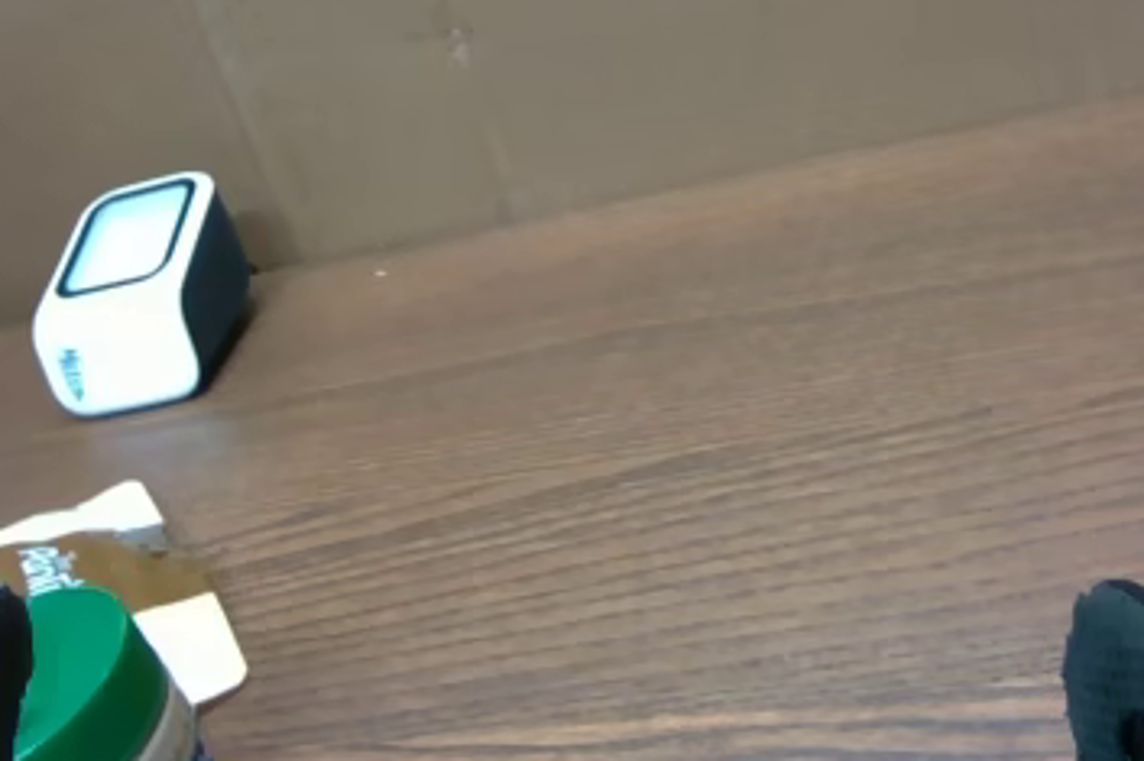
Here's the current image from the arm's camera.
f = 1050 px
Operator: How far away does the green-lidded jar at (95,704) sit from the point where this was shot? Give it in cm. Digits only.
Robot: 25.4
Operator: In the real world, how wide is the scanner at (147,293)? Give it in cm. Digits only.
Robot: 12.3
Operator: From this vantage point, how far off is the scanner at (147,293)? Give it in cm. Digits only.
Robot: 55.1
